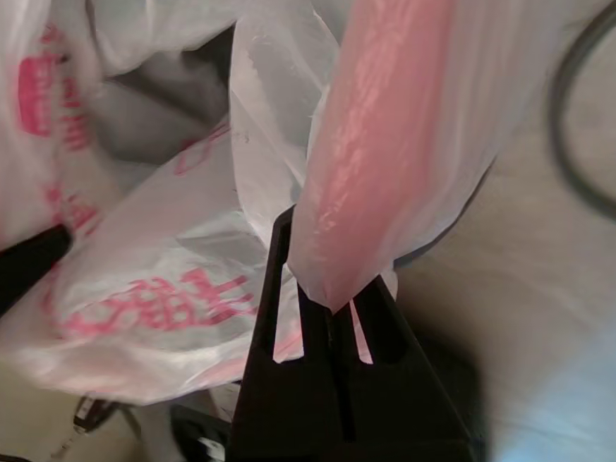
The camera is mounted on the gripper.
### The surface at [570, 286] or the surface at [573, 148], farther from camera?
surface at [570, 286]

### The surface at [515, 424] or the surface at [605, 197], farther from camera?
surface at [515, 424]

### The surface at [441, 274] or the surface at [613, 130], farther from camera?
surface at [441, 274]

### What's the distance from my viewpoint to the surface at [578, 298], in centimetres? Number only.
56

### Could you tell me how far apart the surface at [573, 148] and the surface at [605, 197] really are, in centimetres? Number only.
6

